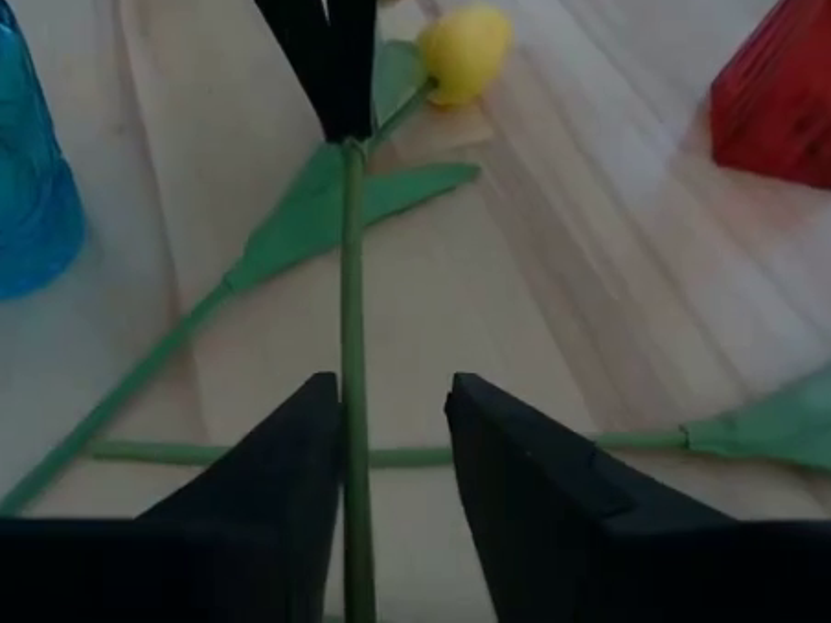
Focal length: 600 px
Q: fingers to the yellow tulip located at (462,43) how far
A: 17.2 centimetres.
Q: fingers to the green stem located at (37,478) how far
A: 11.8 centimetres.
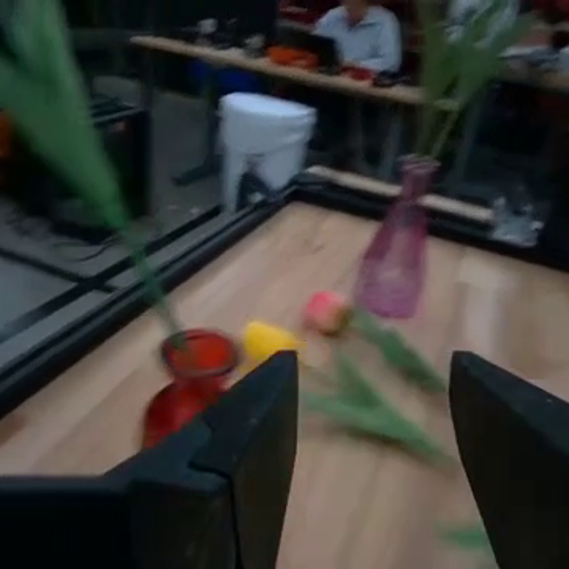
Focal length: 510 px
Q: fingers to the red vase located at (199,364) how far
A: 14.1 centimetres.
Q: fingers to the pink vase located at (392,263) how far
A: 37.9 centimetres.
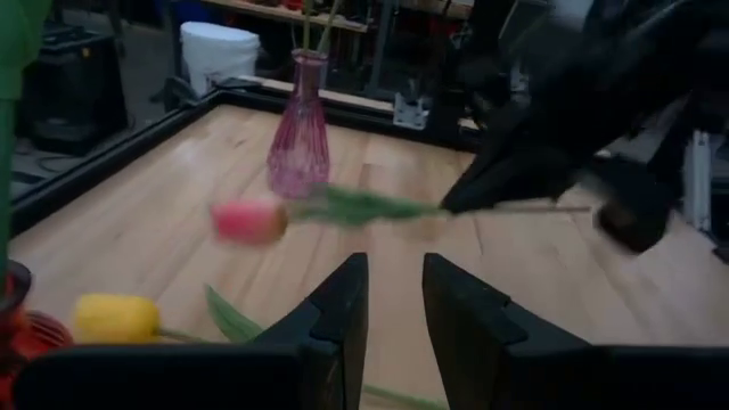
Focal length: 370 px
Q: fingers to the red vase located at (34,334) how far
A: 14.6 centimetres.
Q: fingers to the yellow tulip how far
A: 19.1 centimetres.
